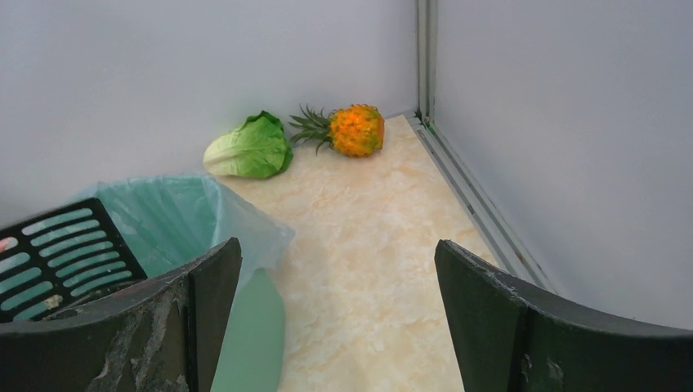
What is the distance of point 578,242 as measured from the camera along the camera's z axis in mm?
469

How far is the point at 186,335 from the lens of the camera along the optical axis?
0.318ft

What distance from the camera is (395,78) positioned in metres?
0.76

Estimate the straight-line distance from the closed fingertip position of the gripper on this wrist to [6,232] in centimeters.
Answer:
29.8

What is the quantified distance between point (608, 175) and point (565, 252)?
0.16m

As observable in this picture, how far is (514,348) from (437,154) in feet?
2.21

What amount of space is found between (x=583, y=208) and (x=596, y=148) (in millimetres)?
86

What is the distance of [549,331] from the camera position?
68 mm

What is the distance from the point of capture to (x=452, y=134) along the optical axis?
2.448ft

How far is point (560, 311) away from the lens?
7.6cm

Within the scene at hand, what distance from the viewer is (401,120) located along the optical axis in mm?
785

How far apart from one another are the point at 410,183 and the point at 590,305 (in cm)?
33.3

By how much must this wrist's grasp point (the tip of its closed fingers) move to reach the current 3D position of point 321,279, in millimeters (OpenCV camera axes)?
(-36, 110, 416)

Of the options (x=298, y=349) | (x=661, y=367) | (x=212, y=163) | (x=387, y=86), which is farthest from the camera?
(x=387, y=86)

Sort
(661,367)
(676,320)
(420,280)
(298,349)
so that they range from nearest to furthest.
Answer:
1. (661,367)
2. (676,320)
3. (298,349)
4. (420,280)

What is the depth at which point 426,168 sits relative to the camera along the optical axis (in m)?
0.68

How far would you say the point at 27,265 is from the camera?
0.958ft

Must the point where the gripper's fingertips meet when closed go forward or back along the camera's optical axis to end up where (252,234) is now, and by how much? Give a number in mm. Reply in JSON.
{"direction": "forward", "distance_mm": 216}

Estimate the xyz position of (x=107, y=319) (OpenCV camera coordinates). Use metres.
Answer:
(-0.045, 0.023, 0.066)

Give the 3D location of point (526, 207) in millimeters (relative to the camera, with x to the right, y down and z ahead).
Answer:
(287, 14, 561)

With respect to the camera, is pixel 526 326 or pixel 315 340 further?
pixel 315 340

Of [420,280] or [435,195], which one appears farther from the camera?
[435,195]

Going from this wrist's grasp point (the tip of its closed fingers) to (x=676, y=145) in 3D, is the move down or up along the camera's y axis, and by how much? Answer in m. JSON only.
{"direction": "up", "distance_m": 0.066}

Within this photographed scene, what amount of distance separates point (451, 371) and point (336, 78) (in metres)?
0.56

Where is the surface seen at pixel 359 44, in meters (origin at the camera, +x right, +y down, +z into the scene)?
(0.026, -0.297, 0.681)

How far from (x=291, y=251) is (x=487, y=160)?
1.263ft

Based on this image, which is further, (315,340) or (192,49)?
(192,49)
